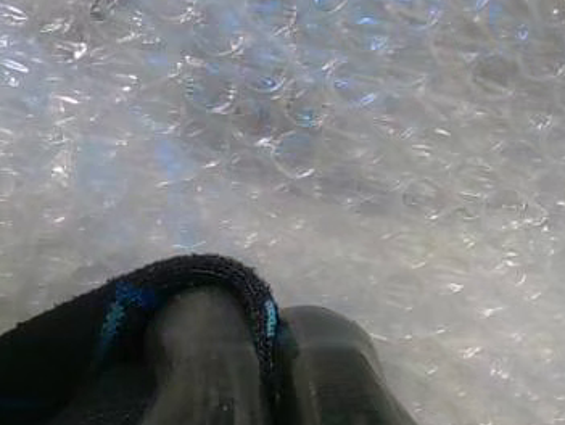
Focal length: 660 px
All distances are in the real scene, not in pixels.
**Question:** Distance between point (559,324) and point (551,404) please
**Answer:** 0.022m

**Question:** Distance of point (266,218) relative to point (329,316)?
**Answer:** 0.037m

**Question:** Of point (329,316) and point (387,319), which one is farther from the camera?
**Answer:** Point (387,319)

